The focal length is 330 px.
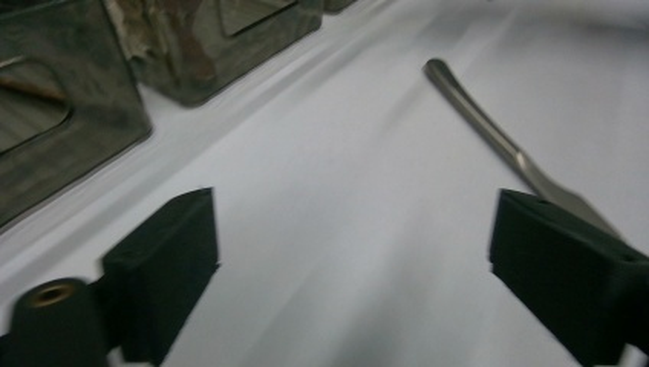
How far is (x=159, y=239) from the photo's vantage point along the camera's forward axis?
6.7cm

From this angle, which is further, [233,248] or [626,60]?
[626,60]

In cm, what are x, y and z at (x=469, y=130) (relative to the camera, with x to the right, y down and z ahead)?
(9.1, -3.3, 20.8)

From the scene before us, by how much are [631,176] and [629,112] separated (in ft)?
0.24

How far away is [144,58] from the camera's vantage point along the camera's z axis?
0.19 m

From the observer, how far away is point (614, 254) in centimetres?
6.1

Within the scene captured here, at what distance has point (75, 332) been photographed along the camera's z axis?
50 mm

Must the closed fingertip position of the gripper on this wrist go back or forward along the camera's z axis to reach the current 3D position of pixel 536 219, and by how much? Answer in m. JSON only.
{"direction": "back", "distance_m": 0.037}

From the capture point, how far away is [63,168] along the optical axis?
15.4 cm

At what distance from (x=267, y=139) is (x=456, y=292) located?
125 millimetres

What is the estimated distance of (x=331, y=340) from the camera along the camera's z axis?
125 millimetres

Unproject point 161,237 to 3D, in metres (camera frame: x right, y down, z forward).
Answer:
(-0.033, 0.011, 0.067)

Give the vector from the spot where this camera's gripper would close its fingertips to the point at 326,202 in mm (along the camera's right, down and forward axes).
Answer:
(-9, 2, 52)

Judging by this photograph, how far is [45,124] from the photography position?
0.18 metres

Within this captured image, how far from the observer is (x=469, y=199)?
0.567 feet

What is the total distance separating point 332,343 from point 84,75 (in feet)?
0.50

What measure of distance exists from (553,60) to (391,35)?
13.6 cm

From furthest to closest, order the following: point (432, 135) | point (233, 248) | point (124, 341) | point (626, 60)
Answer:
point (626, 60), point (432, 135), point (233, 248), point (124, 341)

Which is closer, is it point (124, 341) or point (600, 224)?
point (124, 341)

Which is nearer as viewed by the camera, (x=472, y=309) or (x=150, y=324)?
(x=150, y=324)

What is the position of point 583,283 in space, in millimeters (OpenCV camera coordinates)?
(51, 20, 65)

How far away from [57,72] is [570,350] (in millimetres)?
189

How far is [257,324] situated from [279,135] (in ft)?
0.35

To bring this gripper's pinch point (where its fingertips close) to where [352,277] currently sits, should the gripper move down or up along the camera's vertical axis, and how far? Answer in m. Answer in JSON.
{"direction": "down", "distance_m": 0.033}

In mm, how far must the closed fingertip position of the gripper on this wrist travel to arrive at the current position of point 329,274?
42

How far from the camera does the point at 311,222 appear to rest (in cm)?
15.8

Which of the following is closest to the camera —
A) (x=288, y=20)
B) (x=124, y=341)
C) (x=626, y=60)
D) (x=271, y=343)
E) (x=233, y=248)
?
(x=124, y=341)
